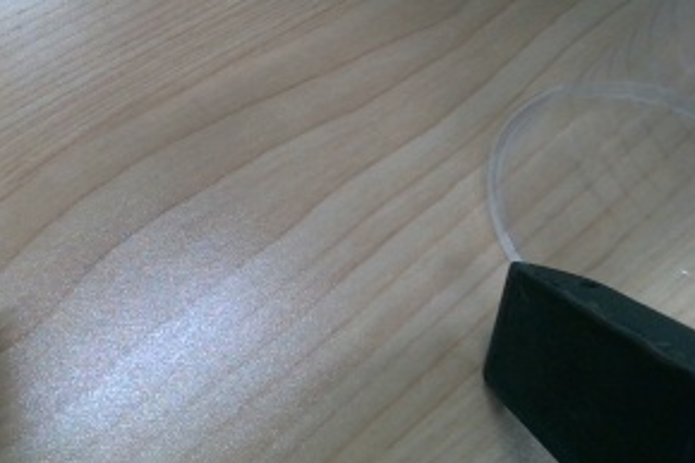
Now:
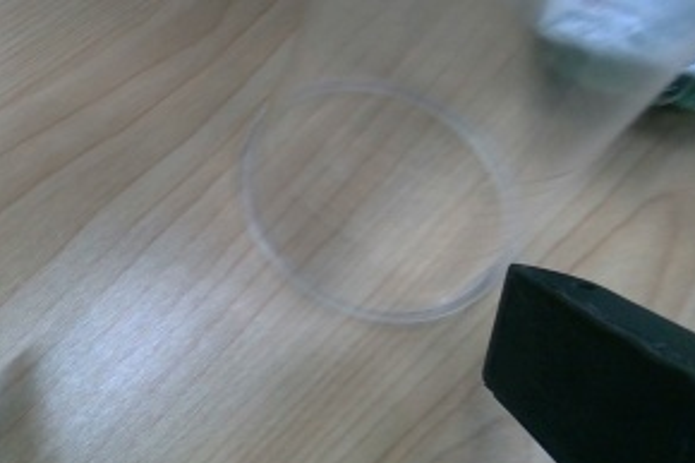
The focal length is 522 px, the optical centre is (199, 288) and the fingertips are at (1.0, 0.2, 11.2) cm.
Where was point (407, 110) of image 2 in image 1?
[692, 127]
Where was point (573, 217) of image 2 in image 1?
out of view
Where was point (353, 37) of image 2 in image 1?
[624, 37]
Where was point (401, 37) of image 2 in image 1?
[687, 43]
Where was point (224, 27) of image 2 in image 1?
[471, 9]
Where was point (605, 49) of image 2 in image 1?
out of view
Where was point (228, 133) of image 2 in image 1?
[476, 129]
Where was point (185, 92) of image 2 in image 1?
[427, 76]
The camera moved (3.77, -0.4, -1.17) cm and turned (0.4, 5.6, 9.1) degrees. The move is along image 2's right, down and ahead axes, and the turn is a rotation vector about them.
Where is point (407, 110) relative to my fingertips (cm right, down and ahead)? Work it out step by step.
Match in image 1: (692, 127)
Lens distortion: small
Corrected for the turn = (692, 127) rotated by (-0.4, -5.6, -9.1) degrees = (575, 77)
Disparity in x = 575 - 407 = 168 px
Pixels from centre = 575 - 199 = 376 px
Depth = (focal length * move right - pixels from centre * move ahead) / disparity = (522 * 3.77 - 376 * (-1.17)) / 168 = (1967.94 - (-439.92)) / 168 = 2407.86 / 168 = 14.3 cm
Right of the camera = (x - centre x) * depth / focal length = (407 - 199) * 14.3 / 522 = 5.7 cm
Down from the camera = (y - centre y) * depth / focal length = (110 - 288) * 14.3 / 522 = -4.9 cm
Offset = (right, down, depth) - fingertips = (5.7, -4.9, 14.3) - (1.0, 0.2, 11.2) = (4.7, -5.1, 3.1) cm
Between the fingers? no
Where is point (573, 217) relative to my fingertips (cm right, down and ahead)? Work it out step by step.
Match in image 1: out of view, so can't triangulate
Estimated depth ~ 12.9 cm
Right of the camera ~ 9.4 cm
Down from the camera ~ -1.8 cm
Offset = (right, down, depth) - fingertips = (9.4, -1.8, 12.9) - (1.0, 0.2, 11.2) = (8.4, -2.0, 1.7) cm
Between the fingers? no
